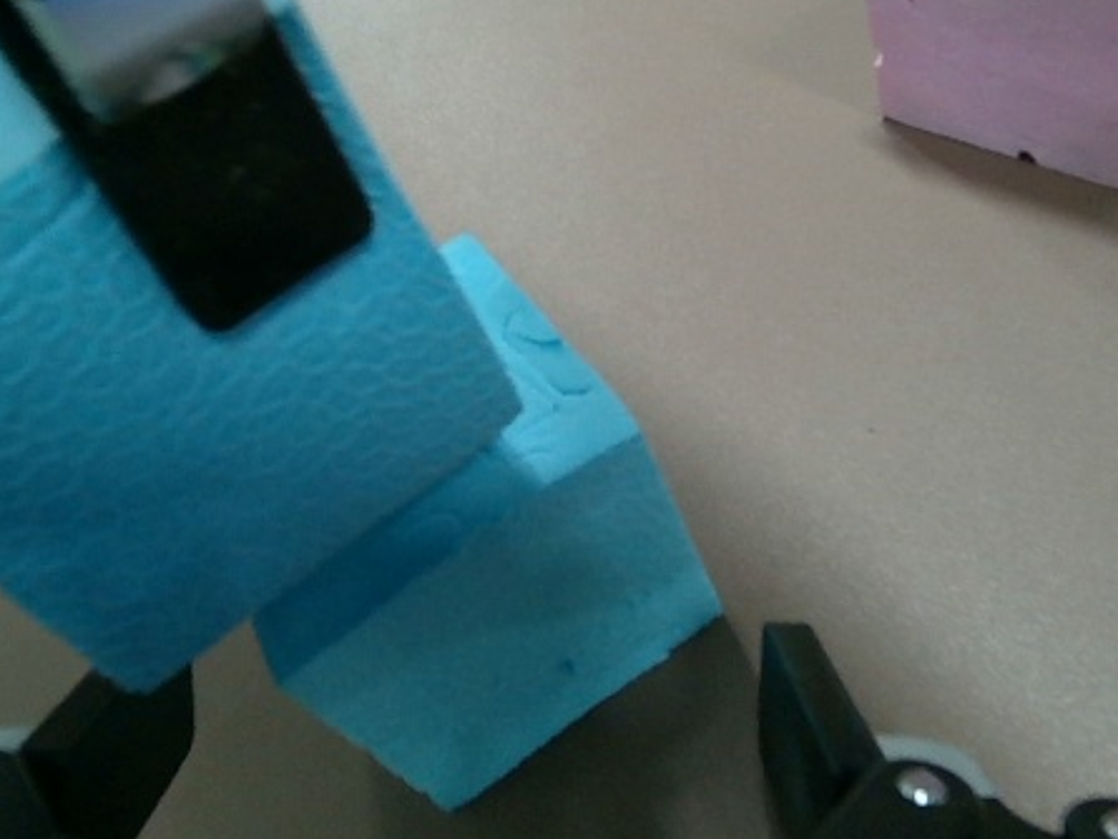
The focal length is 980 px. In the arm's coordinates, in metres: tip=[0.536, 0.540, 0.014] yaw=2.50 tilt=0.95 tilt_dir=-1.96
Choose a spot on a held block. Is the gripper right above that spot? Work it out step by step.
Held block: at (119, 413)
Going straight down, the gripper lands at: (484, 641)
Gap right in the picture ≈ -0.004 m
Gap up in the picture ≈ -0.013 m (measured parallel to the ground, though from here the point appears above the landing spot)
Picture right, in the arm's axes = (cos(yaw), sin(yaw)) = (cos(2.50), sin(2.50)) = (-0.801, 0.598)
Picture up, in the arm's axes = (-sin(yaw), cos(yaw)) = (-0.598, -0.801)
Move = gap right × picture right + gap up × picture up = -0.004 × (-0.801, 0.598) + (-0.013) × (-0.598, -0.801) = (0.011, 0.008) m
Target = tip + move = (0.536, 0.540) + (0.011, 0.008) = (0.547, 0.548) m
Distance to move = √(0.011² + 0.008²) = 0.014 m
Lined up (within 0.02 m)? 0.014 < 0.02, so yes
